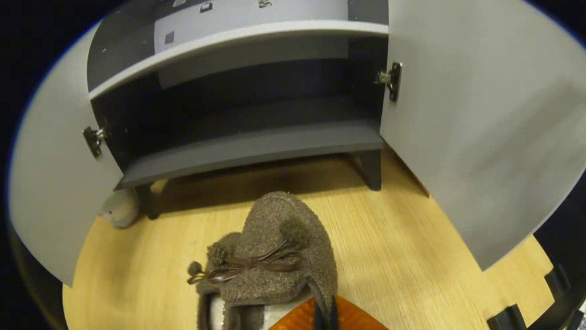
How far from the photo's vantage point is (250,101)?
526 mm

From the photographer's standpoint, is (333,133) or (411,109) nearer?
(411,109)

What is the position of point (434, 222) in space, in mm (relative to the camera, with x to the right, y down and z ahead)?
(218, 95, 266)

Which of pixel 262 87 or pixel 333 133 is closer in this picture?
pixel 333 133

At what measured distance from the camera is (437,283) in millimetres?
182

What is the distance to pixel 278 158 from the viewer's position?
289 millimetres

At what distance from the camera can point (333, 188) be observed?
35.9 cm

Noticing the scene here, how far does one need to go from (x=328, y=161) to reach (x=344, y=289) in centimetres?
28.3

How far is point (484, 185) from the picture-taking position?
11.3 cm

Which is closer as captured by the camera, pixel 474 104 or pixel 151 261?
pixel 474 104

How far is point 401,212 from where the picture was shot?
294 millimetres

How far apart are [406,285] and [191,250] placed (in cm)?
30.9

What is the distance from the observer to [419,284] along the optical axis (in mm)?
188

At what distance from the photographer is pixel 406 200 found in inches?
12.38

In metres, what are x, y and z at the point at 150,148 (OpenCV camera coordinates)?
(-0.293, -0.051, 0.369)

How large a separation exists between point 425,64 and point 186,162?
33.2cm

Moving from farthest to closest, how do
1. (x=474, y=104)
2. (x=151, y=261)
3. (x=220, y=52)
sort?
1. (x=220, y=52)
2. (x=151, y=261)
3. (x=474, y=104)

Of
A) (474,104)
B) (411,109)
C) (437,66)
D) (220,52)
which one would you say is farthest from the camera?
(220,52)

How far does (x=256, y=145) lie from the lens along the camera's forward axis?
30.7 cm

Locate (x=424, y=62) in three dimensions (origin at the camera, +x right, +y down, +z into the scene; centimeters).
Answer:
(12.3, -12.5, 16.2)

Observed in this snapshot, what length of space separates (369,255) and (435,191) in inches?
5.14

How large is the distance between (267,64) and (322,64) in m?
0.133

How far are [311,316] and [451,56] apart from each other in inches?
9.68
